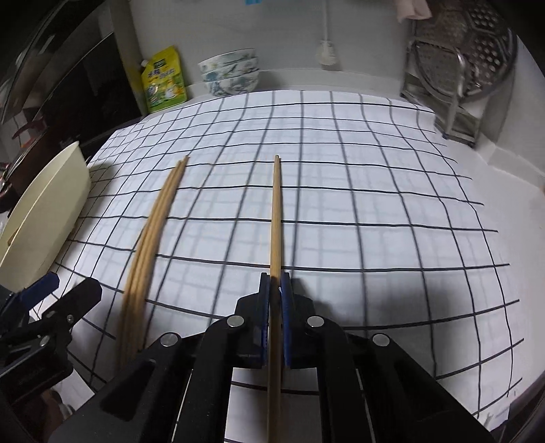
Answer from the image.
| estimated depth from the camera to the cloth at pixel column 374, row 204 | 16.0 cm |
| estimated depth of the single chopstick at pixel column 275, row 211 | 16.2 cm |
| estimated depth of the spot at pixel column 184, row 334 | 11.4 cm |
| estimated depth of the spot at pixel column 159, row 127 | 31.9 cm |
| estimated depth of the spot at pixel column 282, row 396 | 8.7 cm |
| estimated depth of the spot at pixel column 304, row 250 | 14.3 cm |
